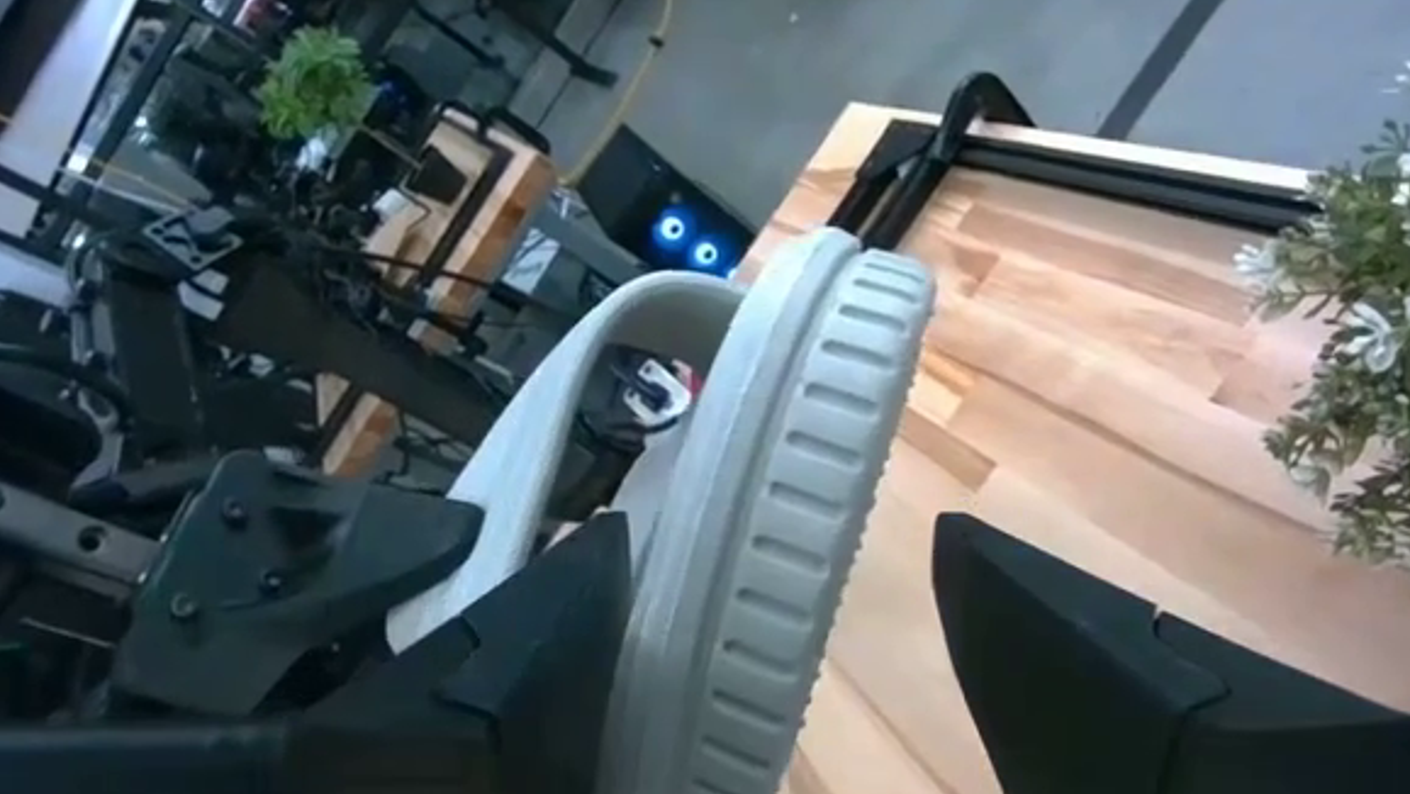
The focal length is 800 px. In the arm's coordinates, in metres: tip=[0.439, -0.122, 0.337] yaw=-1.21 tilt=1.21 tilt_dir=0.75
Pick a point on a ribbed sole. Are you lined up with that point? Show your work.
Ribbed sole: pixel (780, 561)
Where the gripper would land if it went straight down: (803, 544)
Error right in the image ≈ 0.004 m
Error up in the image ≈ -0.008 m
Image right, in the arm's axes = (cos(yaw), sin(yaw)) = (cos(-1.21), sin(-1.21)) = (0.353, -0.936)
Image up, in the arm's axes = (-sin(yaw), cos(yaw)) = (0.936, 0.353)
Move = error right × image right + error up × image up = 0.004 × (0.353, -0.936) + (-0.008) × (0.936, 0.353) = (-0.006, -0.007) m
Target = tip + move = (0.439, -0.122) + (-0.006, -0.007) = (0.433, -0.129) m
Length of the move = √((-0.006)² + (-0.007)²) = 0.009 m
Lined up (within 0.02 m)? 0.009 < 0.02, so yes
